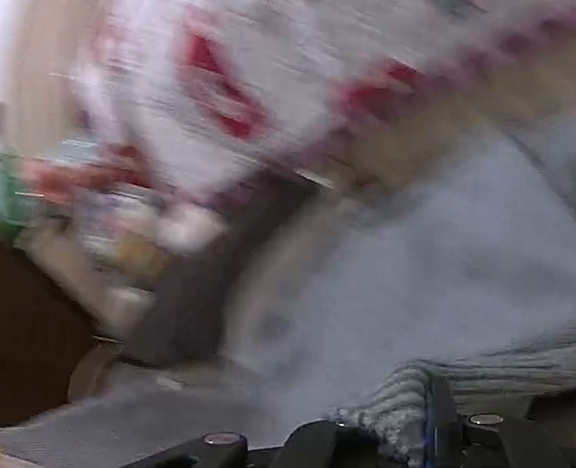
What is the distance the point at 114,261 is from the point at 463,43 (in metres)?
0.84

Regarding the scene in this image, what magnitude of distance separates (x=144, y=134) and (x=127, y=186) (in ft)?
0.46

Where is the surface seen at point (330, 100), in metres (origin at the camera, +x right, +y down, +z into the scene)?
(0.061, -0.206, 0.885)

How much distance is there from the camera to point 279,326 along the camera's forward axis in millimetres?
790

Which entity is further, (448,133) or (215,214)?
(215,214)

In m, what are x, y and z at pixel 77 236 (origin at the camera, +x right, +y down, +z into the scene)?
(-0.485, 0.003, 1.280)

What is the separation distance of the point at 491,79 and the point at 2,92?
1.41m

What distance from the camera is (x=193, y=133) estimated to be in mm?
1185

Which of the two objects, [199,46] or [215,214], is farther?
[215,214]

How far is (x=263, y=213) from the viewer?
91.0 centimetres

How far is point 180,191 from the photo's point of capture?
1232mm

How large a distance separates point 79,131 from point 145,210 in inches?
17.85

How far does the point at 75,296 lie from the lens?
51.53 inches

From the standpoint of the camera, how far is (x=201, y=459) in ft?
0.27

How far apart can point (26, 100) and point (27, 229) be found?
493 mm

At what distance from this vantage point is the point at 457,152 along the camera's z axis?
0.83m

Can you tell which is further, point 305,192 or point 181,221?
point 181,221

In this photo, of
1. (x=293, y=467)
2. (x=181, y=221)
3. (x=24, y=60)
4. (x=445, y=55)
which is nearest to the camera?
(x=293, y=467)

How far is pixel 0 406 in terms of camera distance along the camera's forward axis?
93.9 centimetres

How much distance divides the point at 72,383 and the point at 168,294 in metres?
0.32

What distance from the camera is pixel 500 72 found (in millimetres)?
681

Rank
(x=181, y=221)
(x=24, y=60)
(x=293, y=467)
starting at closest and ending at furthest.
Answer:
1. (x=293, y=467)
2. (x=181, y=221)
3. (x=24, y=60)

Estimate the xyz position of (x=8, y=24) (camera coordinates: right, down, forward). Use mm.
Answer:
(-873, -621, 1546)
